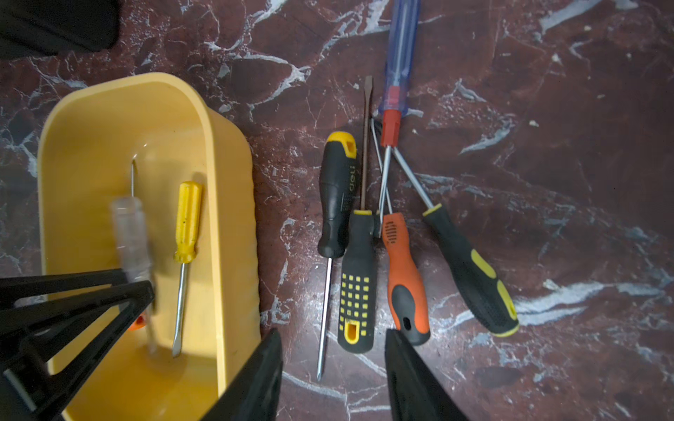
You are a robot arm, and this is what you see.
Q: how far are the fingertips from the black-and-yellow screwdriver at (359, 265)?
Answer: Roughly 7.5 cm
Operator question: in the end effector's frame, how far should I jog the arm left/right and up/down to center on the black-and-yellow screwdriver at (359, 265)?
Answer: Right by 1.9 cm, down by 2.1 cm
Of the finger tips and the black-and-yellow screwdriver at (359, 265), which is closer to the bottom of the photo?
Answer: The finger tips
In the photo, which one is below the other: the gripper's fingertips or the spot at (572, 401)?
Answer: The spot at (572, 401)
